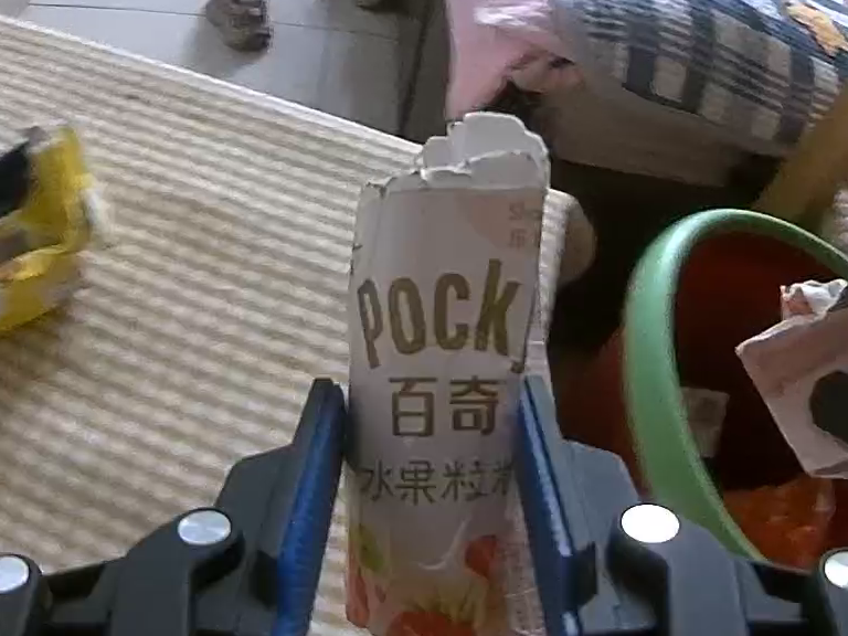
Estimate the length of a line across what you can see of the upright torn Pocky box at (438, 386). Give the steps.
True size ≈ 2.9 cm
Endpoints: (348, 382), (519, 390)
Size in pixels = √((519 − 348)² + (390 − 382)²) = 171 px
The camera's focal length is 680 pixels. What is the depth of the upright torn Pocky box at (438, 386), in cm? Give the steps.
Distance from the camera = focal length × true size / size in pixels = 680 × 2.9 / 171 = 11.5 cm
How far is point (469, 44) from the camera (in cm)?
53.8
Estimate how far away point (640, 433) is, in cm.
27.3
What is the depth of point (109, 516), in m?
0.230
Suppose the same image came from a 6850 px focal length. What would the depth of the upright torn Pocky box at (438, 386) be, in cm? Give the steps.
Distance from the camera = focal length × true size / size in pixels = 6850 × 2.9 / 171 = 116.2 cm
